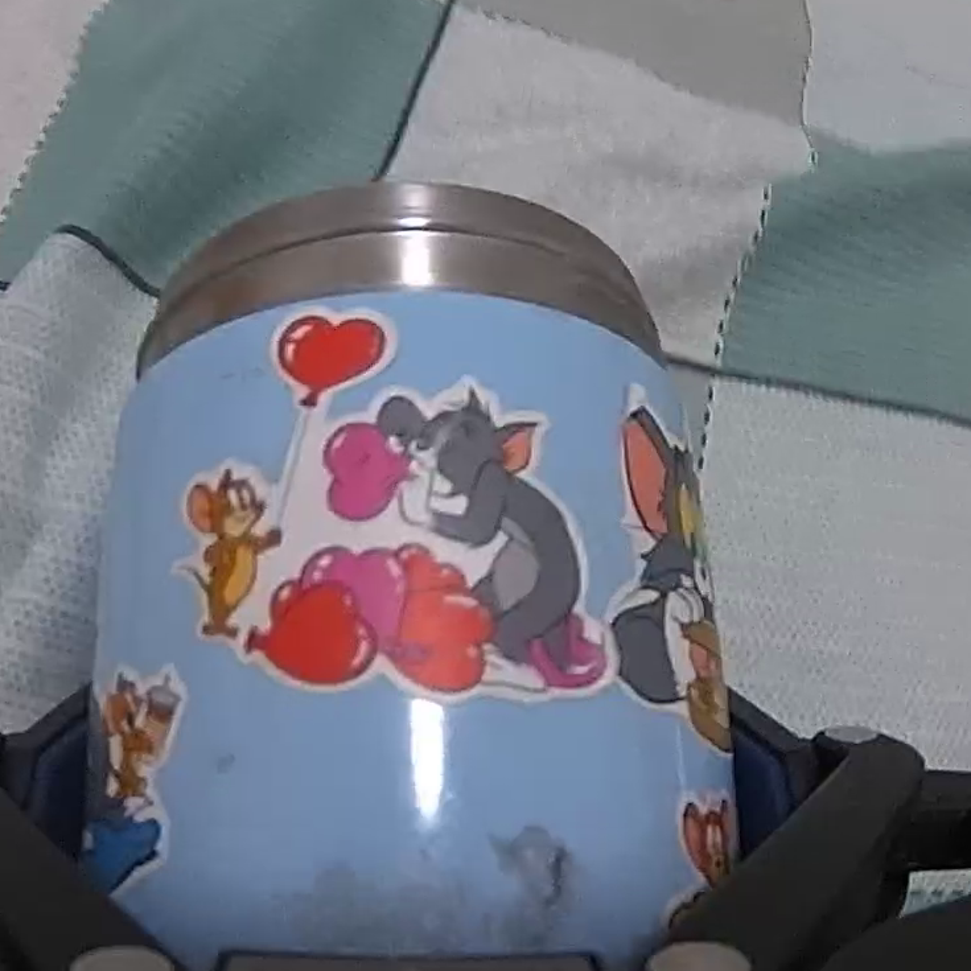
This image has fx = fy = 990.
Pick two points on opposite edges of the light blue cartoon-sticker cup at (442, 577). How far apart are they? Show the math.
Physical size ≈ 6.8 cm
Opposite edges: (101, 579), (707, 576)
Size in the image = √((707 − 101)² + (579 − 576)²) = 606 px
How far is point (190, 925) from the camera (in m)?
0.082
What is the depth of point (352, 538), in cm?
9.4
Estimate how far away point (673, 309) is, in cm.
20.3
